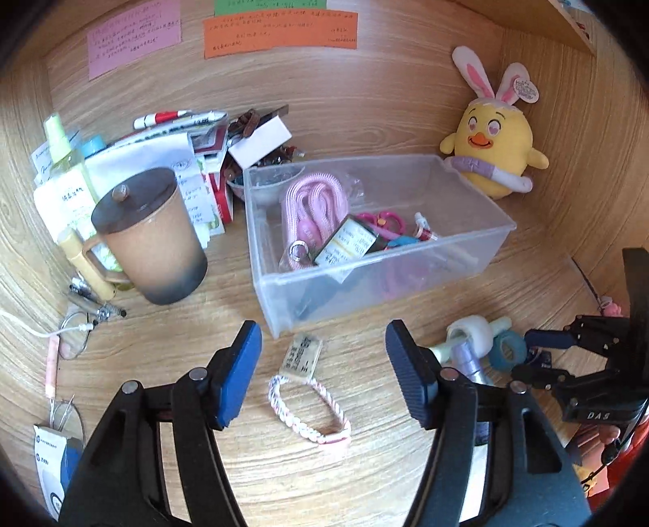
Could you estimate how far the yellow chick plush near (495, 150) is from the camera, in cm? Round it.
About 29cm.

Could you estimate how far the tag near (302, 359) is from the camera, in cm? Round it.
About 18cm.

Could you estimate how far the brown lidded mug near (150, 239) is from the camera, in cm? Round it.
About 16cm.

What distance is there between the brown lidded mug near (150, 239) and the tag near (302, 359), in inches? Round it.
About 6in.

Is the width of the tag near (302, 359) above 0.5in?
Yes.

